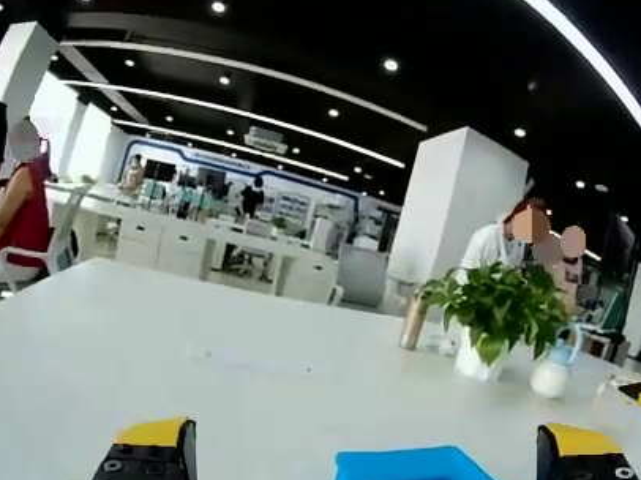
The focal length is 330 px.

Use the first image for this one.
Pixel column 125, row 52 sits 3.3 meters from the camera.
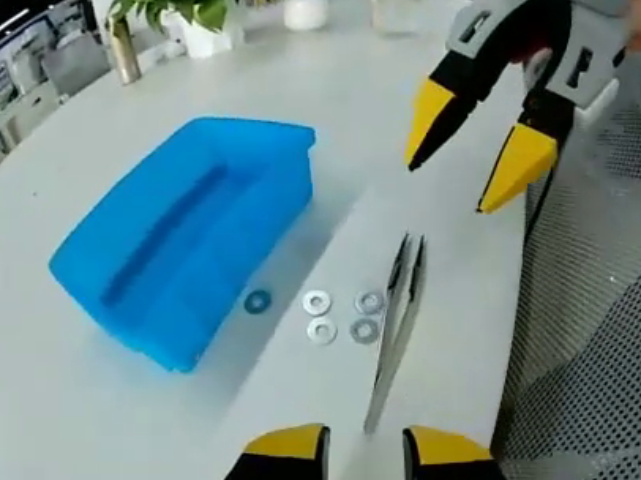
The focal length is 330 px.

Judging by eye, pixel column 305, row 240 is 0.2 meters from the camera.
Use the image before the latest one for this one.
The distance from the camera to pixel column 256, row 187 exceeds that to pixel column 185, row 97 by 0.9 meters.
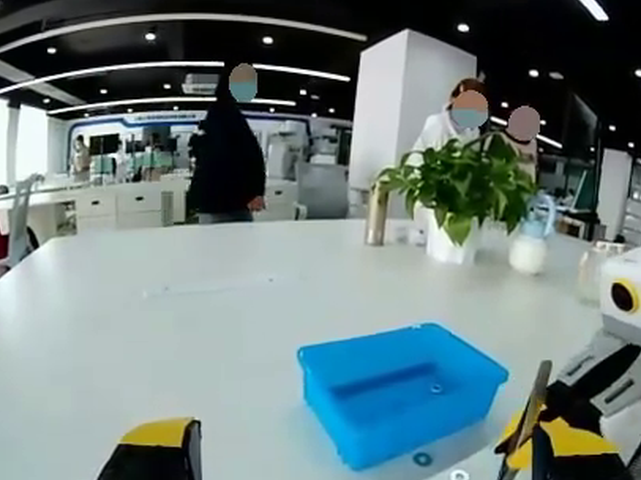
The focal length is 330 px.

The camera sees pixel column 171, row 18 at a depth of 2.8 meters.
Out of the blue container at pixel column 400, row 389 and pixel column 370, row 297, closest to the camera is the blue container at pixel column 400, row 389.
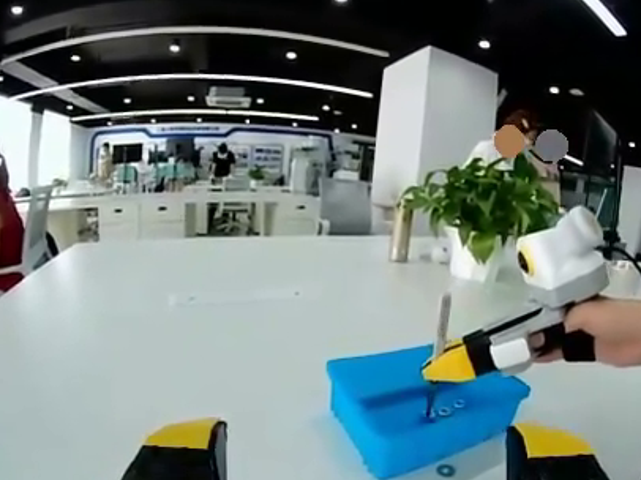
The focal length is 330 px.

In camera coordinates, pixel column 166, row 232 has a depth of 2.5 meters.
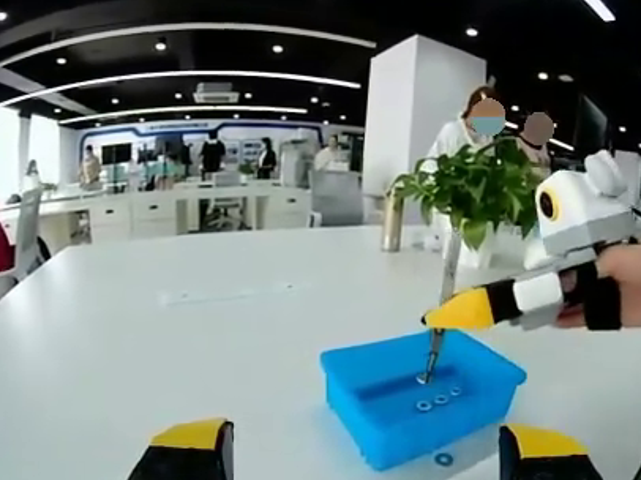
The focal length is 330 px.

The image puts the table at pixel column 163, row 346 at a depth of 0.4 meters.
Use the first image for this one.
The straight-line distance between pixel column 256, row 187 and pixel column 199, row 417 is 5.1 meters.
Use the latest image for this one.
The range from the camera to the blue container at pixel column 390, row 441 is 0.2 meters.
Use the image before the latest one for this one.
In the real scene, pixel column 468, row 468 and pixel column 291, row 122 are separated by 5.4 meters, point to point.
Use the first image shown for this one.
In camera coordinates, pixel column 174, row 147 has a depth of 5.5 meters.
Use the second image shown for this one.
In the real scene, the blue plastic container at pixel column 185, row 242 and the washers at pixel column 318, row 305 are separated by 0.1 meters, point to point.
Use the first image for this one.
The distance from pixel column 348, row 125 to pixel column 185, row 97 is 2.5 meters.
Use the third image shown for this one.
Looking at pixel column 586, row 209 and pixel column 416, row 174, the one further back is pixel column 586, row 209.
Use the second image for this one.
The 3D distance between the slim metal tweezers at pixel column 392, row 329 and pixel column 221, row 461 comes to 0.1 meters.
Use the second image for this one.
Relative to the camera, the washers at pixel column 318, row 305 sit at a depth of 0.2 meters.
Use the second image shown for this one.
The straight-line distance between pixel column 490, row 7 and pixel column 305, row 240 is 0.2 meters.
